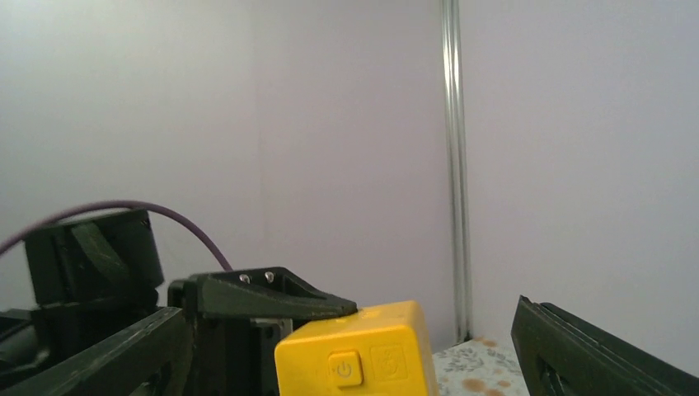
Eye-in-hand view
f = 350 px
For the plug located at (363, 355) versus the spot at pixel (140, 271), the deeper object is the spot at pixel (140, 271).
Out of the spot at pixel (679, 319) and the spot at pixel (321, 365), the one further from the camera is the spot at pixel (679, 319).
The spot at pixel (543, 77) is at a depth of 60.7 cm.
